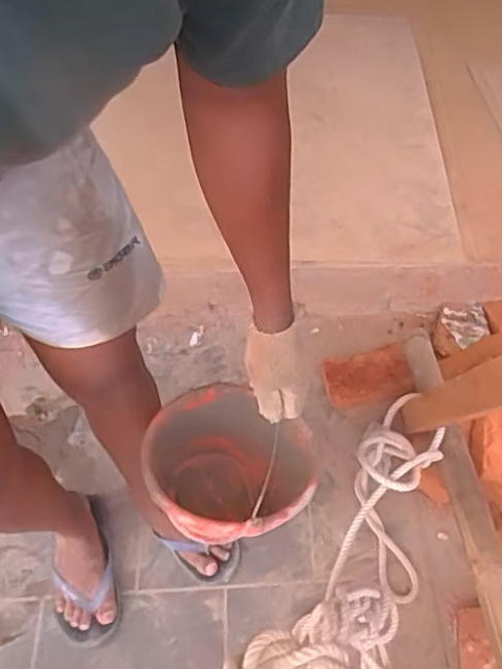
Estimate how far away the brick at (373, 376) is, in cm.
140.8
